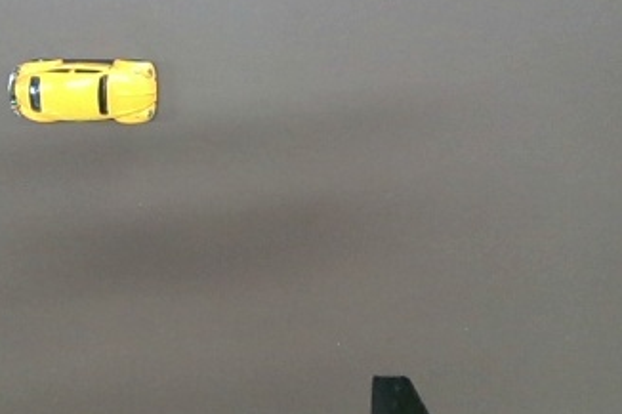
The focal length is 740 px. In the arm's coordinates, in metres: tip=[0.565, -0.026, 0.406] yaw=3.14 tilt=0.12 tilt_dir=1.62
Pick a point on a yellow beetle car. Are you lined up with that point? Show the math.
Yellow beetle car: at (50, 90)
Where the gripper would land: (185, 80)
Gap right in the picture ≈ -0.097 m
Gap up in the picture ≈ 0.001 m
Picture right, in the arm's axes = (cos(yaw), sin(yaw)) = (cos(3.14), sin(3.14)) = (-1.000, 0.002)
Picture up, in the arm's axes = (-sin(yaw), cos(yaw)) = (-0.002, -1.000)
Move = gap right × picture right + gap up × picture up = -0.097 × (-1.000, 0.002) + 0.001 × (-0.002, -1.000) = (0.097, -0.001) m
Goal = tip + move = (0.565, -0.026) + (0.097, -0.001) = (0.662, -0.027) m
Distance to move = √(0.097² + (-0.001)²) = 0.097 m
Lined up (within 0.02 m)? 0.097 ≥ 0.02, so no
